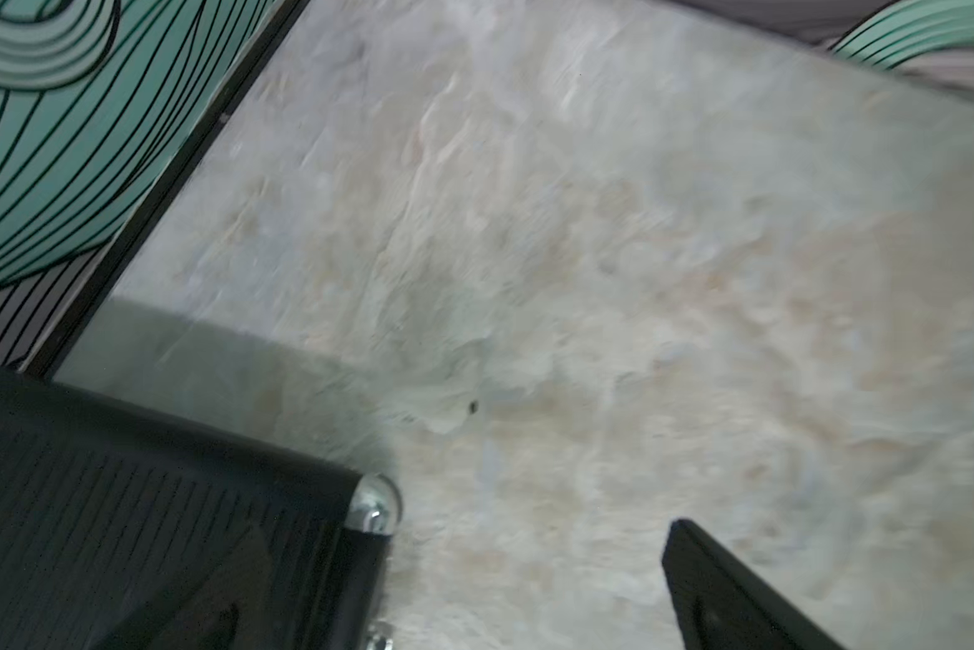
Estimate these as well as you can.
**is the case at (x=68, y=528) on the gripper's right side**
No

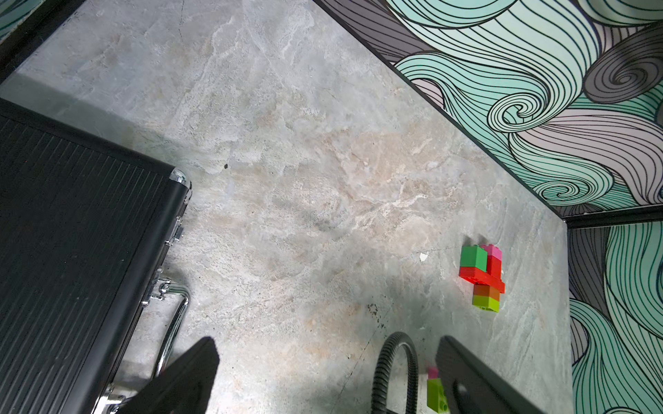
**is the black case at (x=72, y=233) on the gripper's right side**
No

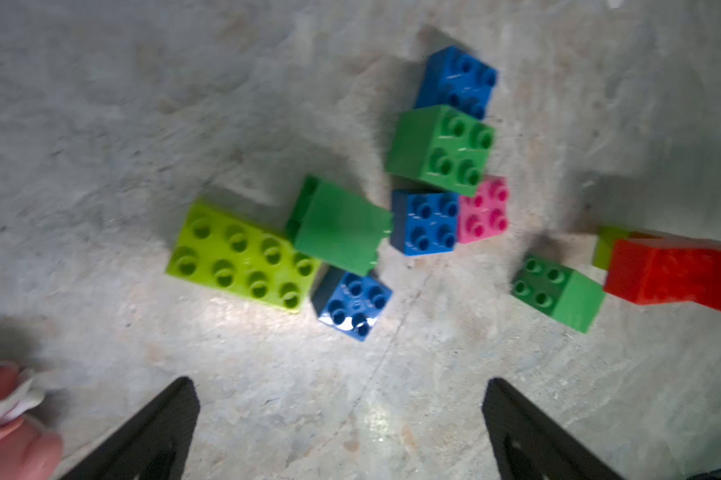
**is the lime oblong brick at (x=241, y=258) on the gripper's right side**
No

